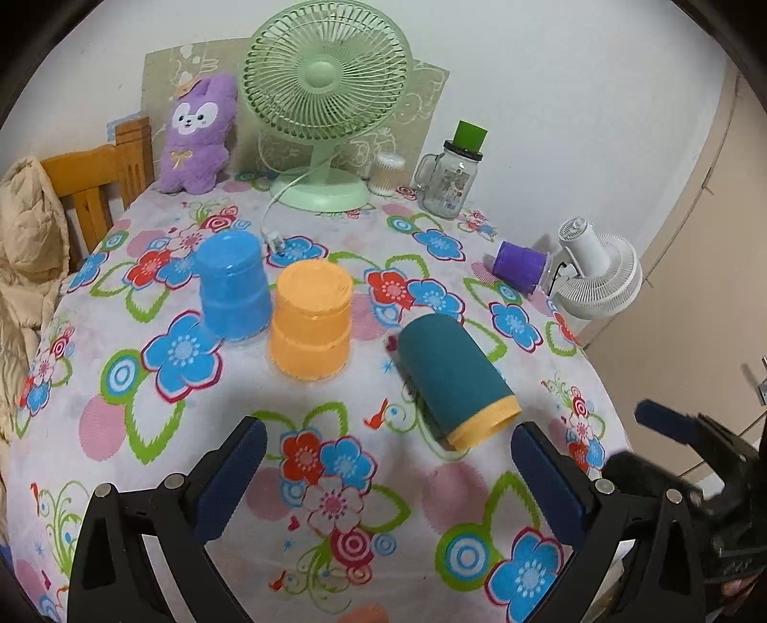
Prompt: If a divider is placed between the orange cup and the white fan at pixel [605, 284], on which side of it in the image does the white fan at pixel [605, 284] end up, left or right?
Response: right

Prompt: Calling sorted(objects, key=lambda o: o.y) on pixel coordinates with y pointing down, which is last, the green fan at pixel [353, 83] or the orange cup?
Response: the orange cup

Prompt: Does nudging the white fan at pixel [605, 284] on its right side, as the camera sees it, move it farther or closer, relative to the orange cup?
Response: closer

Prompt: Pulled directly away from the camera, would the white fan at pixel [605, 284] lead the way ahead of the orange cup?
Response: yes

